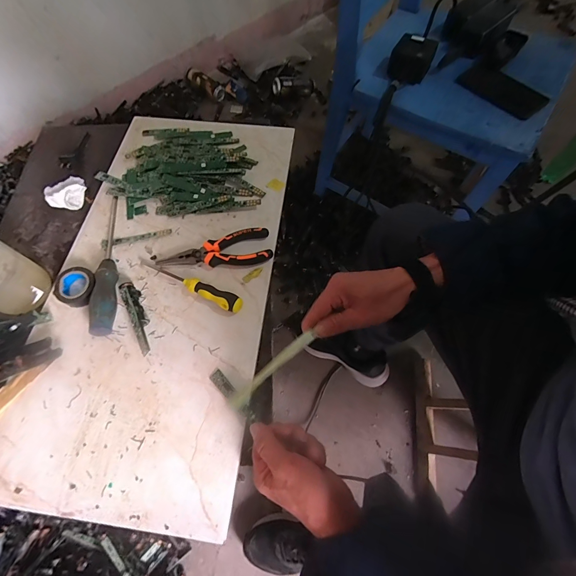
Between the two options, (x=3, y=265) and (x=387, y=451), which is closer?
(x=3, y=265)

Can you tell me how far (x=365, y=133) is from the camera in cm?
96.1

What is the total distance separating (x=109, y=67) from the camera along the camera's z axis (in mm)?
1004

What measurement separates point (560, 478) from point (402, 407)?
0.471 metres

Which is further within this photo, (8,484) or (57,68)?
(57,68)

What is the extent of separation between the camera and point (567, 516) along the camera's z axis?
0.273m

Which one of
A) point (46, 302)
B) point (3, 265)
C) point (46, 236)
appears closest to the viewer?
point (3, 265)

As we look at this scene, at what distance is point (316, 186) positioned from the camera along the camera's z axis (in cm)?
91.4

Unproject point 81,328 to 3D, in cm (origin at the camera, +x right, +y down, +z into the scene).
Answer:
(-26.1, 5.2, 39.3)

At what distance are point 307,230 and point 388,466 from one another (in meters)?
0.616

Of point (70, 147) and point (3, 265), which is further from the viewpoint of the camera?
point (70, 147)

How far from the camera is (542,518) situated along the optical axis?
29.7 centimetres

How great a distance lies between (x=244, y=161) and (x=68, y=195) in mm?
275

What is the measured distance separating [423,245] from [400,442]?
52.5cm

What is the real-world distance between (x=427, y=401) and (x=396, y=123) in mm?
613

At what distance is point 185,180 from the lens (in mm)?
484

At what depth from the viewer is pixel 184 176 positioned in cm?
48.5

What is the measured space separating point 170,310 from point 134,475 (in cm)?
18.7

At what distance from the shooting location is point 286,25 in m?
1.173

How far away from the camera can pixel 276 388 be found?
2.523ft

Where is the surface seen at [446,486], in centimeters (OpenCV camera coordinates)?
(32.1, 40.2, 63.2)

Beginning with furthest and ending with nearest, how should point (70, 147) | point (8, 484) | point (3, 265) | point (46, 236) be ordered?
1. point (70, 147)
2. point (46, 236)
3. point (3, 265)
4. point (8, 484)

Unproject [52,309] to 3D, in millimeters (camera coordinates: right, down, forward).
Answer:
(-305, 28, 403)
